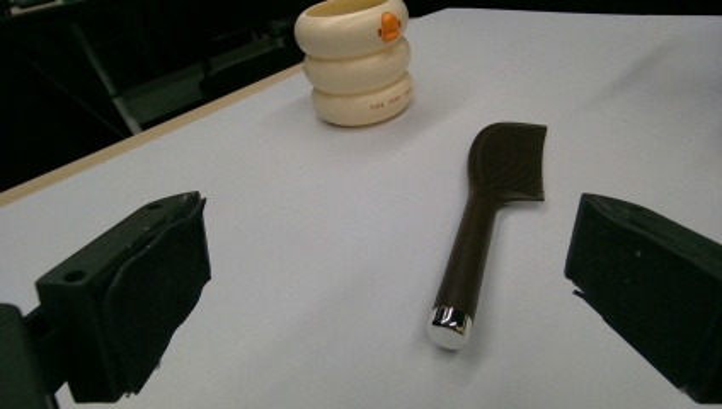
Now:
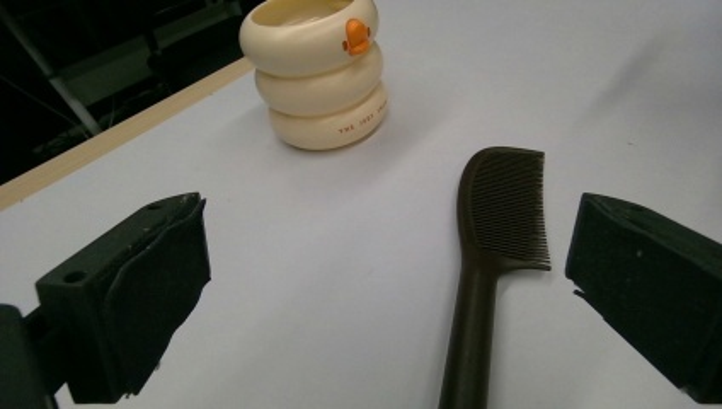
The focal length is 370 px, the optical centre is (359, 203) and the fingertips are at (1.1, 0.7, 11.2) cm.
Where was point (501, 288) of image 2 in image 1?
[500, 217]
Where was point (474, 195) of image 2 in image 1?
[482, 151]
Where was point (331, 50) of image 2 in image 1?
[368, 35]
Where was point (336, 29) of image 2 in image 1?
[373, 20]
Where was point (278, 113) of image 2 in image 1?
[320, 93]
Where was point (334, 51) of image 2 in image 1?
[371, 37]
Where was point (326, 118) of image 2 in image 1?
[360, 97]
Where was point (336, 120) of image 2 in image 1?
[369, 98]
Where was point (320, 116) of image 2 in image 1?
[356, 95]
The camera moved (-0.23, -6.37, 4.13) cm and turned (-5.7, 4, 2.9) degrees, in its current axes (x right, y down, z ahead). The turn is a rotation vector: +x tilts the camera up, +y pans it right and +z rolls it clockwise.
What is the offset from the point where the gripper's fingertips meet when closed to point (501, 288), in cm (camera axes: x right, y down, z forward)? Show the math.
Match in image 1: (500, 217)
Lens distortion: small
With the camera's turn undone = (500, 217) rotated by (5.7, -4, -2.9) degrees = (471, 174)
Disparity in y = 174 - 288 = -114 px
Pixels from centre = 174 - 203 = -29 px
Depth = (focal length · move down - pixels from centre · move ahead) / disparity = (370 · (-6.37) - (-29) · 4.13) / (-114) = (-2356.9 - (-119.77)) / (-114) = -2237.13 / (-114) = 19.6 cm
Right of the camera = (x - centre x) · depth / focal length = (501 - 359) · 19.6 / 370 = 7.5 cm
Down from the camera = (y - centre y) · depth / focal length = (288 - 203) · 19.6 / 370 = 4.5 cm
From the fingertips = (right, down, depth) - fingertips = (7.5, 4.5, 19.6) - (1.1, 0.7, 11.2) = (6.4, 3.8, 8.4) cm
Between the fingers? no
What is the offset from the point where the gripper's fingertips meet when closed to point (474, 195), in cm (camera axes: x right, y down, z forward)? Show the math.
Match in image 1: (482, 151)
Lens distortion: small
With the camera's turn undone = (482, 151) rotated by (5.7, -4, -2.9) degrees = (452, 109)
Disparity in y = 109 - 195 = -86 px
Pixels from centre = 109 - 203 = -94 px
Depth = (focal length · move down - pixels from centre · move ahead) / disparity = (370 · (-6.37) - (-94) · 4.13) / (-86) = (-2356.9 - (-388.22)) / (-86) = -1968.68 / (-86) = 22.9 cm
Right of the camera = (x - centre x) · depth / focal length = (474 - 359) · 22.9 / 370 = 7.1 cm
Down from the camera = (y - centre y) · depth / focal length = (195 - 203) · 22.9 / 370 = -0.5 cm
From the fingertips = (right, down, depth) - fingertips = (7.1, -0.5, 22.9) - (1.1, 0.7, 11.2) = (6.0, -1.2, 11.7) cm
Between the fingers? no
